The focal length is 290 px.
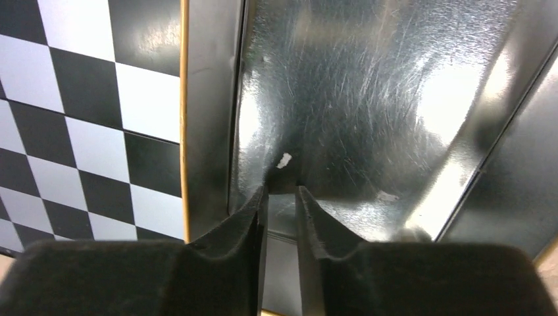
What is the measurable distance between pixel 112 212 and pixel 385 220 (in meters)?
0.16

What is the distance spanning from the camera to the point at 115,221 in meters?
0.17

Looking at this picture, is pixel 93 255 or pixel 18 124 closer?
pixel 93 255

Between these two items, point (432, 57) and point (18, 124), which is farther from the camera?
point (18, 124)

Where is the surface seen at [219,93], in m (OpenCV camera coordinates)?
(-0.027, -0.029, 0.118)

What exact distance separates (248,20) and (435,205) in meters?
0.12

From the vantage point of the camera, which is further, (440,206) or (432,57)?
(440,206)

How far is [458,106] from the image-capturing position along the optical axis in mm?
115

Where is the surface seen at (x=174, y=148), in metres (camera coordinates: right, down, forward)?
(-0.052, -0.007, 0.136)

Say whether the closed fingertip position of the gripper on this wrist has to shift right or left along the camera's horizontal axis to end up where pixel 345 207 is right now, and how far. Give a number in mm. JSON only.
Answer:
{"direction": "right", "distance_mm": 33}

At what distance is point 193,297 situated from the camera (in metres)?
0.04

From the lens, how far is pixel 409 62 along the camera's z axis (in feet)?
0.36

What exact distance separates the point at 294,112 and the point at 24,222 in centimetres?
20.1

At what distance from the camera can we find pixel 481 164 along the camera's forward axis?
124 mm

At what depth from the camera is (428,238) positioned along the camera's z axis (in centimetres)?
14.8

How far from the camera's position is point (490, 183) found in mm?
125

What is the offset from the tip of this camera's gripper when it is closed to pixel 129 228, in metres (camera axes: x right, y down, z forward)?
(-0.092, 0.024, 0.022)

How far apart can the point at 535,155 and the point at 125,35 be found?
6.84 inches

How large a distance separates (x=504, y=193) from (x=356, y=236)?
0.09 m

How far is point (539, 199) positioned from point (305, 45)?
12.1 cm

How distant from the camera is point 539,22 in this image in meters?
0.10

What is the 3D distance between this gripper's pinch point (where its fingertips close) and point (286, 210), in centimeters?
1.4

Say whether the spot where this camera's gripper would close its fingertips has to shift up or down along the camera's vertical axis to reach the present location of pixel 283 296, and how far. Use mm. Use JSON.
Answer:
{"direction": "down", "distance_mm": 77}

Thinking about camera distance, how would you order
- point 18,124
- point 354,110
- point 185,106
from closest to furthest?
point 185,106 < point 354,110 < point 18,124

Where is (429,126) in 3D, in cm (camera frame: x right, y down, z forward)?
(6.2, -1.6, 12.1)

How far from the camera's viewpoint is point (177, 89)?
0.12 metres

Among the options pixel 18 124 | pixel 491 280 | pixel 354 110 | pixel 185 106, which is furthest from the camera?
pixel 18 124
